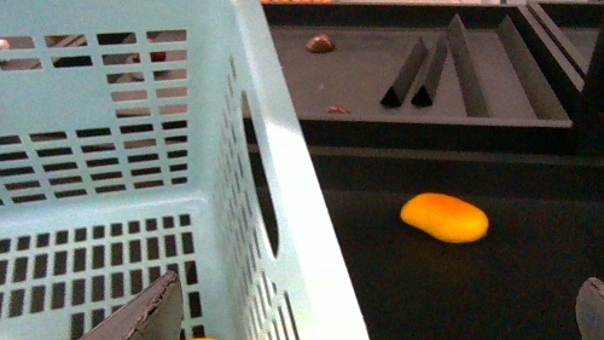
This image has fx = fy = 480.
the depth at the mango? Write numbers in words.
Answer:
sixty-seven centimetres
What is the longest measurement of the mango? Write numbers in words.
Answer:
twelve centimetres
